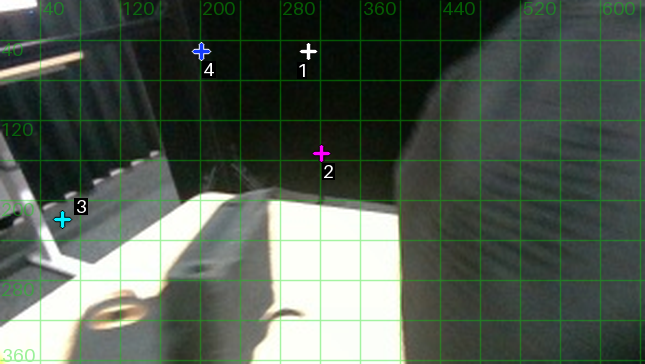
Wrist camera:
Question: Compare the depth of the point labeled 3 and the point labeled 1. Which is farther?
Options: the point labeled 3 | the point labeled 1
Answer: the point labeled 3

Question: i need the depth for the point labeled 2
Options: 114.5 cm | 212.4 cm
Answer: 114.5 cm

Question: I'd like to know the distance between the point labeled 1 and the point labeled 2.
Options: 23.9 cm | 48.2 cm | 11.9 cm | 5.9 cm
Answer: 23.9 cm

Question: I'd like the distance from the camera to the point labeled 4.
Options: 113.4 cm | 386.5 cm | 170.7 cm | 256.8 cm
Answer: 113.4 cm

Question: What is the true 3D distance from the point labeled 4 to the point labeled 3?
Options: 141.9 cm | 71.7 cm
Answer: 141.9 cm

